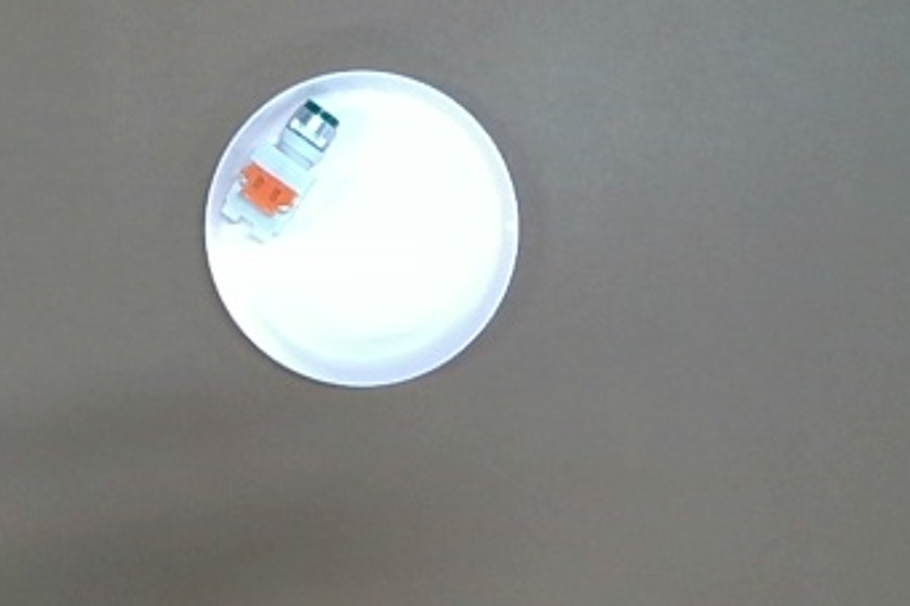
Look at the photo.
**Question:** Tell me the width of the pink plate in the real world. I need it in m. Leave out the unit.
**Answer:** 0.185

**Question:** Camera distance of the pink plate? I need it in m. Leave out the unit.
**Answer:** 0.625

